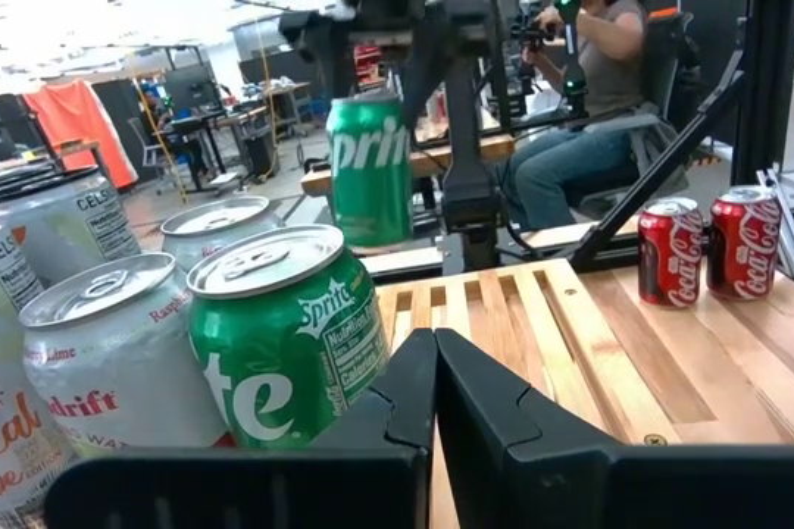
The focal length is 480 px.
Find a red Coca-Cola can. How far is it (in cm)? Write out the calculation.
Position in the image: (672, 219)
Edges: (671, 197), (671, 306)
Apparent size = 306 - 197 = 109 px
Actual size: about 12.9 cm
Depth = focal length * actual size / apparent size = 480 * 12.9 / 109 = 56.8 cm
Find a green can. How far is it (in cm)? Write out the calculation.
Position in the image: (287, 328)
Edges: (204, 371), (375, 299)
Apparent size = sqrt((375 - 204)^2 + (371 - 299)^2) = 186 px
Actual size: about 5.9 cm
Depth = focal length * actual size / apparent size = 480 * 5.9 / 186 = 15.2 cm
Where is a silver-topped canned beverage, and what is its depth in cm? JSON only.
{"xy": [215, 225], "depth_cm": 22.3}
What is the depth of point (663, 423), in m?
0.218
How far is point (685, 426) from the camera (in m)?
0.416
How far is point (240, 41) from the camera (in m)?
5.244
